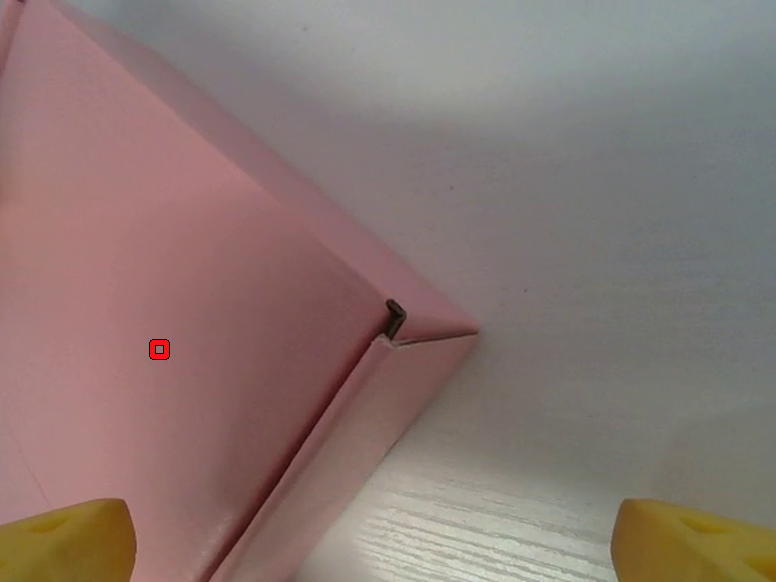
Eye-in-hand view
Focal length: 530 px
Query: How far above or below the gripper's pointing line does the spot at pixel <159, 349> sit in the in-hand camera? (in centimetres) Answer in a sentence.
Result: That's 1.6 centimeters up, gripper frame.
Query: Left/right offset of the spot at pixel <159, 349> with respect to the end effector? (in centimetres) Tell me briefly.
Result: Roughly 5.0 centimeters to the left.
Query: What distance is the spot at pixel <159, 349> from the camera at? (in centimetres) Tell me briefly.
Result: Around 11.8 centimeters.
